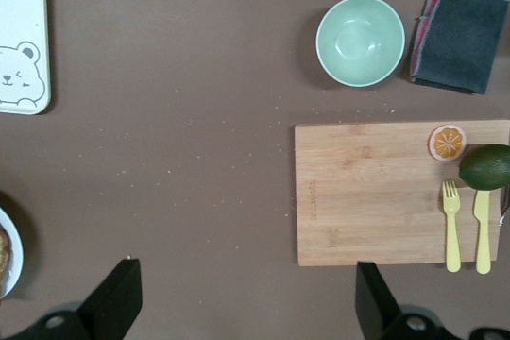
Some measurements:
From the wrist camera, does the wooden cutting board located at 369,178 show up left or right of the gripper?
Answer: right
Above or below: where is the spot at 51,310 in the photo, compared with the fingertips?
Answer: below
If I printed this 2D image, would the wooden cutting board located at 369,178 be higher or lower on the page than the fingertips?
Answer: higher
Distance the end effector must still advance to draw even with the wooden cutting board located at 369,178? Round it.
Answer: about 40 cm
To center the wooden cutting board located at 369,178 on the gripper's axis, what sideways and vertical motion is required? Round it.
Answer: right: 16 cm, then down: 5 cm
